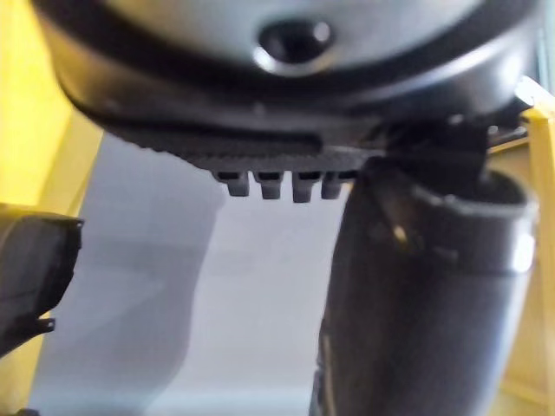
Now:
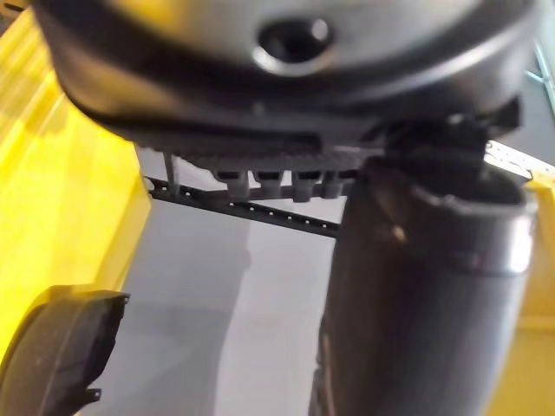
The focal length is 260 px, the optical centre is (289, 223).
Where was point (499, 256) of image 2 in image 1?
moved
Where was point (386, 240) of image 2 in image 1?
on the gripper
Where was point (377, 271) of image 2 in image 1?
on the gripper
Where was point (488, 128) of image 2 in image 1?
on the gripper
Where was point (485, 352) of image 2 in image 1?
moved
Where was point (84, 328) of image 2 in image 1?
[16, 246]
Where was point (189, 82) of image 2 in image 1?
on the gripper
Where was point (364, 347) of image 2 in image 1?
on the gripper
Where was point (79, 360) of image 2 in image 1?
[14, 284]
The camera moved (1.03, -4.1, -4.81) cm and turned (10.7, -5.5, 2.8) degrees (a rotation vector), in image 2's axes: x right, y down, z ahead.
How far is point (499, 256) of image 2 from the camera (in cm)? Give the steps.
Match in image 1: it moved, so can't triangulate
Estimated depth ≈ 4.4 cm
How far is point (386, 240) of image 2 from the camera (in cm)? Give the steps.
Match in image 1: it moves with the camera, so can't triangulate
Estimated depth ≈ 5.2 cm
